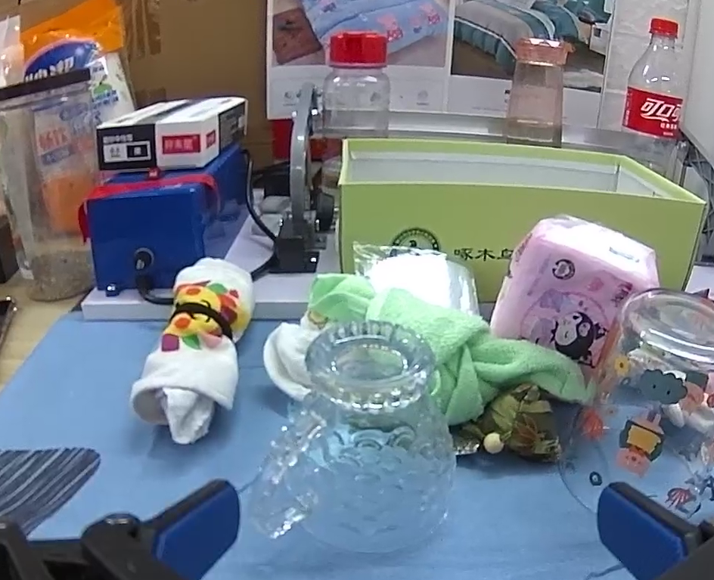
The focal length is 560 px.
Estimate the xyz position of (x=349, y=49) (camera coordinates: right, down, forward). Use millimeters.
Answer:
(-12, -225, 494)

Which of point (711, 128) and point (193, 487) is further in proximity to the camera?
point (711, 128)

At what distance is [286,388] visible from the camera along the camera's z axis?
1.053ft

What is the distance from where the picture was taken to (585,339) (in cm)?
28.7

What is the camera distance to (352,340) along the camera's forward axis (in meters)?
0.244

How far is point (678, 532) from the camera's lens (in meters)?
0.090

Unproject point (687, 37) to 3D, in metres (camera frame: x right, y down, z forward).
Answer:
(0.414, -0.345, 0.592)

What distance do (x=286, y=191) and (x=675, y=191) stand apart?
40.0 centimetres

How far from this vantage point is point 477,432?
28.4cm

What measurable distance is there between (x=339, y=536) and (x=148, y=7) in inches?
24.22

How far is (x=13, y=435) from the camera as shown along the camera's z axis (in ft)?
0.977

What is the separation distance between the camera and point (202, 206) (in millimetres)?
423

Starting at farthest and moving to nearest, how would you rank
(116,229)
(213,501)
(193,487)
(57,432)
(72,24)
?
(72,24), (116,229), (57,432), (193,487), (213,501)

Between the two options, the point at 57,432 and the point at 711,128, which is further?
the point at 711,128

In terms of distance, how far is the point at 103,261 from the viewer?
424 mm

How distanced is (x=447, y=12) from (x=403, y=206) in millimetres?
340

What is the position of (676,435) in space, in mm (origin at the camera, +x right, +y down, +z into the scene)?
(140, 62, 214)

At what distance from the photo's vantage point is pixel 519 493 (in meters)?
0.261

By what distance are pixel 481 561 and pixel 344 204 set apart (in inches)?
9.48

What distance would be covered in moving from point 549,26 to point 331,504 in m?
0.598

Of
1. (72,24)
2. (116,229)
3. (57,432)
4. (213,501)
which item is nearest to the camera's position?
(213,501)

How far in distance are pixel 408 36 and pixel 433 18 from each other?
36 millimetres
